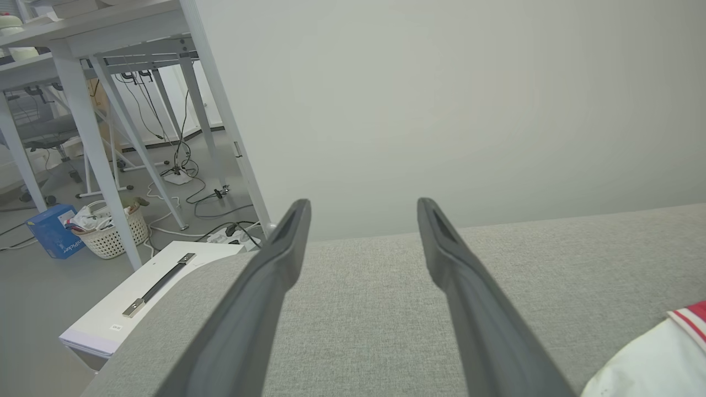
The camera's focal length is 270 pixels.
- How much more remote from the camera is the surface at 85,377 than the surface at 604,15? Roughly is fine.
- 24 cm
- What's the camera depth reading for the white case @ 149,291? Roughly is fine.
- 60 cm
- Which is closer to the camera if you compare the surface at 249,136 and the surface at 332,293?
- the surface at 332,293
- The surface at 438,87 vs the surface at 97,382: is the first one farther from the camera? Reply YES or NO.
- YES
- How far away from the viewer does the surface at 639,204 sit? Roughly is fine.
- 52 cm
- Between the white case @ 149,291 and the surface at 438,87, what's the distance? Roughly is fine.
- 75 cm
